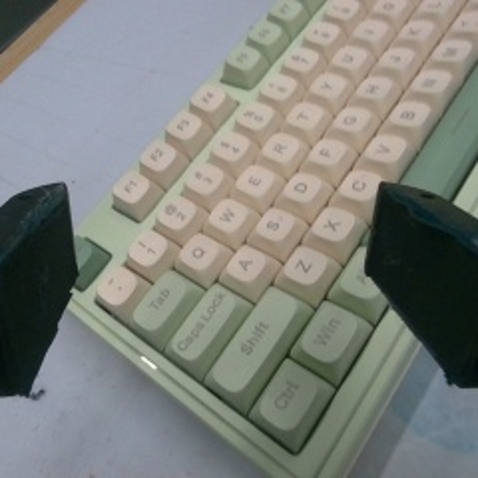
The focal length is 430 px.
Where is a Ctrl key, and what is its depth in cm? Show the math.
Pixel: (297, 393)
Endpoints: (273, 435), (312, 372)
Size in pixels = √((312 - 273)² + (435 - 372)²) = 74 px
Physical size ≈ 2.2 cm
Distance from the camera = focal length × physical size / size in pixels = 430 × 2.2 / 74 = 12.8 cm
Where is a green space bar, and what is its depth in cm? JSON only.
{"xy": [447, 156], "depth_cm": 15.4}
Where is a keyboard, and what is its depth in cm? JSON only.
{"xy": [367, 92], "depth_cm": 18.0}
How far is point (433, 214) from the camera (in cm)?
8.7
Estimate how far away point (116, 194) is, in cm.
18.8
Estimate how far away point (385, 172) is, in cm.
15.9
